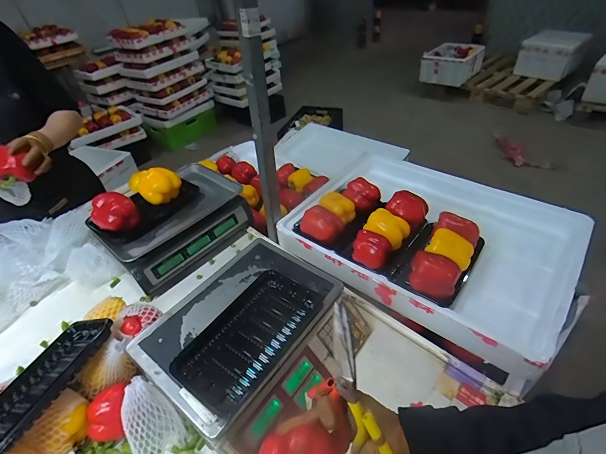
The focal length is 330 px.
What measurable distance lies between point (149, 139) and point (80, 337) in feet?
7.588

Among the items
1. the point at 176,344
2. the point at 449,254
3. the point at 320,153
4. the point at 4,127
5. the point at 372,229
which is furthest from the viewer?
the point at 320,153

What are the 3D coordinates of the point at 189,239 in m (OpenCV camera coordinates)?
(-0.269, 0.030, 0.779)

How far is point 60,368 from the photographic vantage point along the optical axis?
1.827 ft

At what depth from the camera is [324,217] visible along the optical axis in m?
0.759

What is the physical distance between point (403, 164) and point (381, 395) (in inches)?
25.12

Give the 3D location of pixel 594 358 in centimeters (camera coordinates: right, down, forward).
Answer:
(124.1, 56.2, 140.2)

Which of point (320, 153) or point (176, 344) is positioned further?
point (320, 153)

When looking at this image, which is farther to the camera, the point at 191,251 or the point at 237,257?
the point at 191,251

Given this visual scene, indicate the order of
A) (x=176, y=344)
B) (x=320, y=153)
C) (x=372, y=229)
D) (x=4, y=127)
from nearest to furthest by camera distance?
(x=176, y=344), (x=372, y=229), (x=4, y=127), (x=320, y=153)

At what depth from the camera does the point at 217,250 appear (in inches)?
33.60

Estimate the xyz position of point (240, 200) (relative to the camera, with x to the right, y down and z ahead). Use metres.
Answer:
(-0.165, -0.069, 0.867)

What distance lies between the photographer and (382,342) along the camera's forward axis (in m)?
0.629

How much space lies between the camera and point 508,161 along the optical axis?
2.366 meters

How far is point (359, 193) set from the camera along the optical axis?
834 millimetres

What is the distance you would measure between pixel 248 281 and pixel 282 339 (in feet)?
0.466

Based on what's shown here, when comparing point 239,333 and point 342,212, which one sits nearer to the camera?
point 239,333

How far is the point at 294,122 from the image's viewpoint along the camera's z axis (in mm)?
2666

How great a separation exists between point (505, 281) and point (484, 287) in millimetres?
51

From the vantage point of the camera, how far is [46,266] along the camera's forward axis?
81.1 centimetres

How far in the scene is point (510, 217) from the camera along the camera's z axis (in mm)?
823

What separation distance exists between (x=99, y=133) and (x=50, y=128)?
172.3 centimetres

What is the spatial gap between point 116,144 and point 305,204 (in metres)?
2.200
